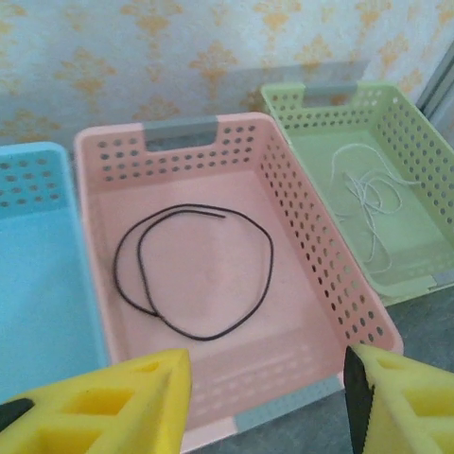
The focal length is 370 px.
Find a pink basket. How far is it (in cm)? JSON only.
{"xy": [209, 264], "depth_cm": 38.9}
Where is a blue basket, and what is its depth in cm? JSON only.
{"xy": [30, 333], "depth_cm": 31.7}
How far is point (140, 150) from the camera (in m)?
0.393
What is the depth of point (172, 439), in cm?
8.6
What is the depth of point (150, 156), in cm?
40.3
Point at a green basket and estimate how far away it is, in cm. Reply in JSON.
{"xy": [450, 234], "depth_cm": 46.9}
